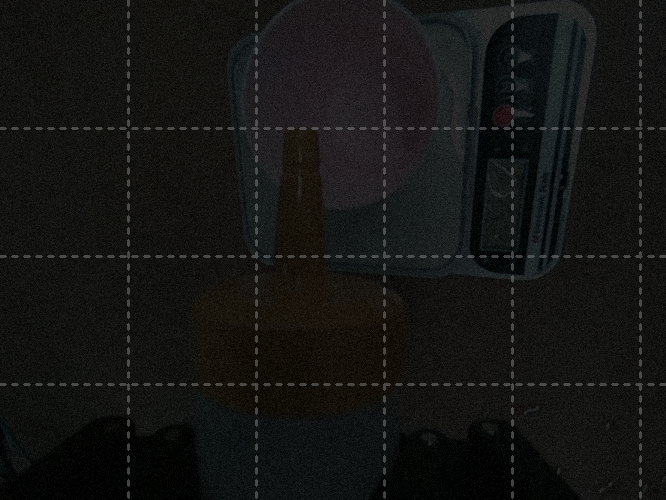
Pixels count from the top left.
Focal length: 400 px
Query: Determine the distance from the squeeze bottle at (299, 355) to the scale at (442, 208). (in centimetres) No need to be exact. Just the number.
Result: 17
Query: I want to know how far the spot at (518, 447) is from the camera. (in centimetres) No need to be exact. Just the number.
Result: 10
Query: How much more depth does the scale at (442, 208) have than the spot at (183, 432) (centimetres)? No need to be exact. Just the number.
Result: 12
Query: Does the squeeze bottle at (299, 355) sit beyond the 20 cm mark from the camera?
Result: no
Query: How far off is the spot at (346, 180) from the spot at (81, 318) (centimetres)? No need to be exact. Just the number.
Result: 36
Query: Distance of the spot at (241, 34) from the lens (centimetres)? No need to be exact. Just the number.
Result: 27
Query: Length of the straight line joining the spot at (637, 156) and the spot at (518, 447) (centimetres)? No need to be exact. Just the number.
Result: 20
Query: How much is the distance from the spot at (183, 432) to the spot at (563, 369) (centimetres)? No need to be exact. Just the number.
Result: 26
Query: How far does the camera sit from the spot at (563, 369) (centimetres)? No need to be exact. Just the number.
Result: 27
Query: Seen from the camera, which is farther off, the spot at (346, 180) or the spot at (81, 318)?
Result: spot at (81, 318)
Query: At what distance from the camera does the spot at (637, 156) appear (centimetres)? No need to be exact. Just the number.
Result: 22
